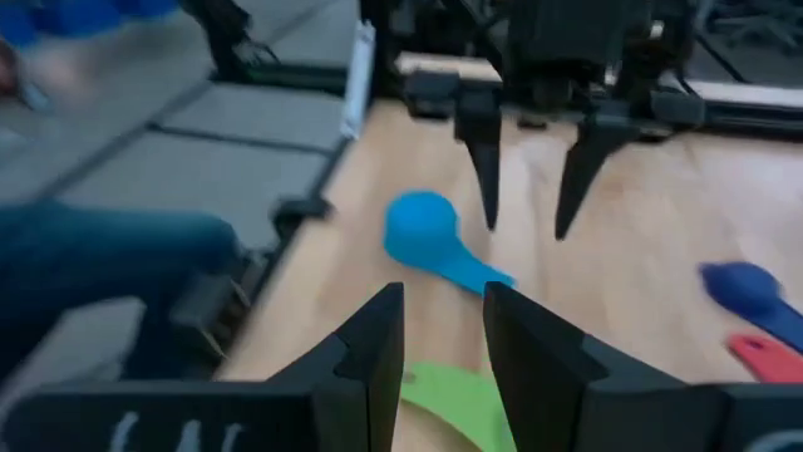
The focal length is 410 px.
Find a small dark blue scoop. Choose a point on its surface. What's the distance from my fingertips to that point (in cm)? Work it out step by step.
Where the fingertips would meet: pixel (443, 297), depth ≈ 10.9 cm
Small dark blue scoop: pixel (743, 286), depth ≈ 32.5 cm
Forward = object depth - fingertip depth = 32.5 - 10.9 = 21.6 cm
Right of the fingertips ≈ 26.4 cm
Down from the fingertips ≈ 2.9 cm
Total distance = √(forward² + right² + down²) = √(21.6² + 26.4² + 2.9²) = 34.2 cm
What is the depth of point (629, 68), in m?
0.53
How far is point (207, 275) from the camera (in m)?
0.29
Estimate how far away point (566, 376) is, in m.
0.06
